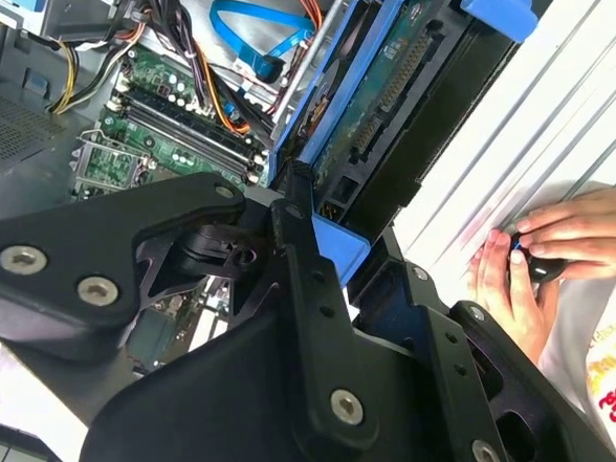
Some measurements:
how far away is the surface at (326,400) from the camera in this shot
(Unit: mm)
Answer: 62
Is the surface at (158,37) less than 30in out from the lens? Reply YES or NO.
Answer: YES
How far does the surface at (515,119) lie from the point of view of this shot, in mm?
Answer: 429
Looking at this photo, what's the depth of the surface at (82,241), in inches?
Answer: 2.8
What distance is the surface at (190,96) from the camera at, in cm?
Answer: 39.7
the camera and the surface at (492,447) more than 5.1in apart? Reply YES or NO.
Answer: NO
